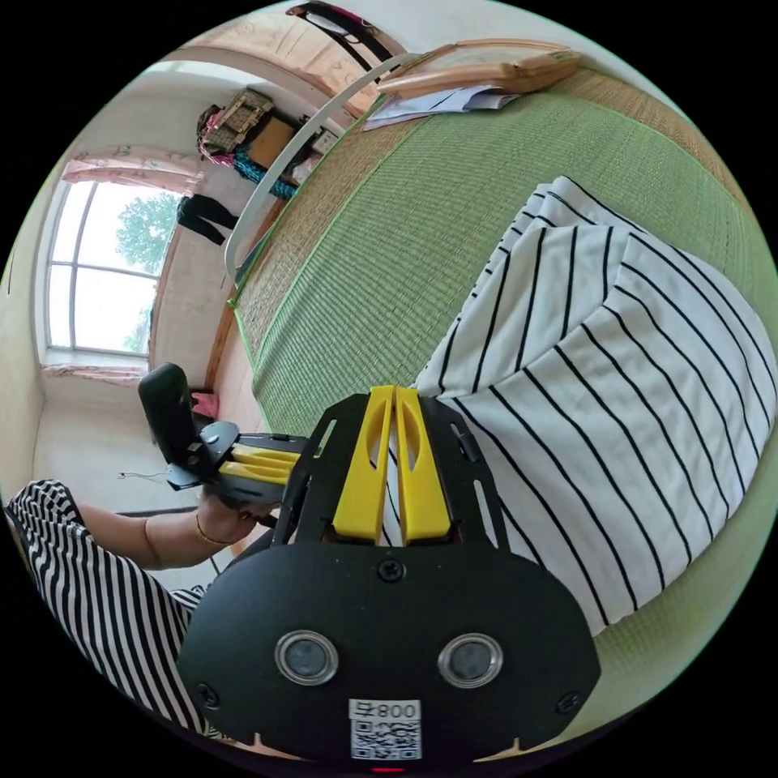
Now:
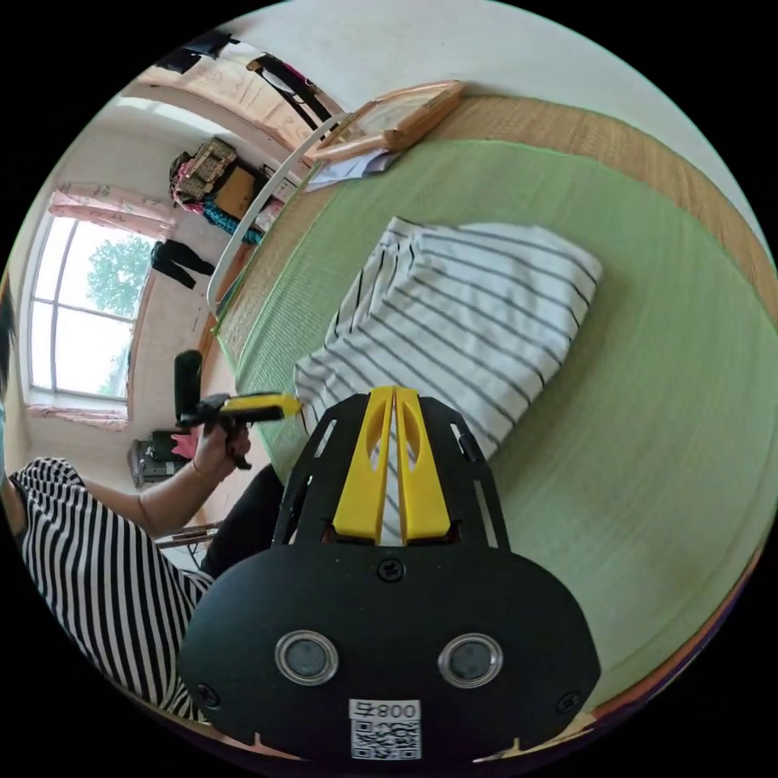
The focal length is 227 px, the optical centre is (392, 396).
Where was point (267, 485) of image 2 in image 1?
hidden
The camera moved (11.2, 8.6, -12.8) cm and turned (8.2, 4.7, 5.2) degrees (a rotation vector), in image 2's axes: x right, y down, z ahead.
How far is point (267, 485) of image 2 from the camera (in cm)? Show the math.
In image 1: hidden, so can't triangulate
Depth by eye ~ 44.1 cm
